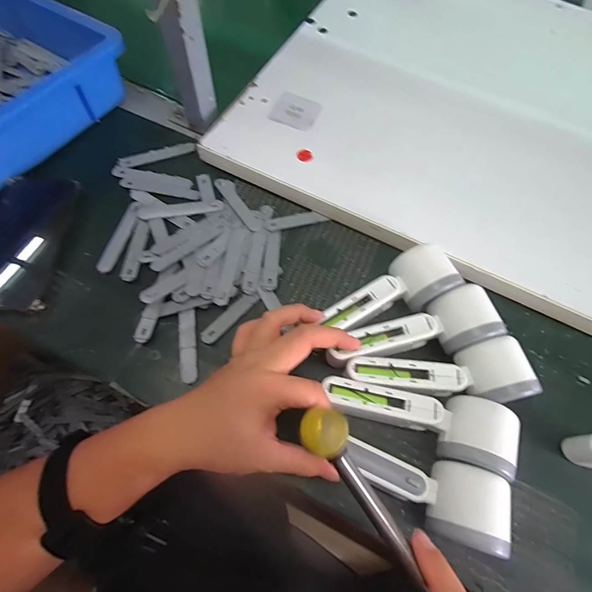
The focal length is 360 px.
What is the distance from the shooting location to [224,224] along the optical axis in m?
0.403

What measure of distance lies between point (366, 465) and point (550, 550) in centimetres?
18.1

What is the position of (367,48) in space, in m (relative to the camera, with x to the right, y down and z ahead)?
(0.110, -0.383, 0.548)

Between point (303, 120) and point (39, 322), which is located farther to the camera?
point (303, 120)

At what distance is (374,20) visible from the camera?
0.563 m

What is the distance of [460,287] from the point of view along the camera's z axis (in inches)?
13.38

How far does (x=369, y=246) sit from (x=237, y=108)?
0.800ft

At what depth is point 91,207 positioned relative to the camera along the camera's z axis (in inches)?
16.98

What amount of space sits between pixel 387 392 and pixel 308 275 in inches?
6.01

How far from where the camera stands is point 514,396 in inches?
11.93

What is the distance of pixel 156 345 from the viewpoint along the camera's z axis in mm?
355

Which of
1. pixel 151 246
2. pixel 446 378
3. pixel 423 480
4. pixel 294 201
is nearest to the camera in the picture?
pixel 423 480

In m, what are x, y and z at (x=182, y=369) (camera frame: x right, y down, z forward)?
(-0.109, 0.070, 0.342)

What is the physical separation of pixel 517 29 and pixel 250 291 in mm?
624

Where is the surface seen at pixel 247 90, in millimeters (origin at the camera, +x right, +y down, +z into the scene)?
(-63, -271, 467)

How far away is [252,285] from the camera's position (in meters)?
0.376

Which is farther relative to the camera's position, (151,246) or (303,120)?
(303,120)

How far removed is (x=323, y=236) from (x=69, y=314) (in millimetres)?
285

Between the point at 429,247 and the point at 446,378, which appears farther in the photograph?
the point at 429,247

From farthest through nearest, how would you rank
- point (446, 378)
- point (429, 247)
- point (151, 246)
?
point (151, 246)
point (429, 247)
point (446, 378)

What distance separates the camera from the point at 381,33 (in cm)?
56.1

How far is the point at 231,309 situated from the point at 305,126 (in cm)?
25.3

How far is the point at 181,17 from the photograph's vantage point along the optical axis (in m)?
0.349
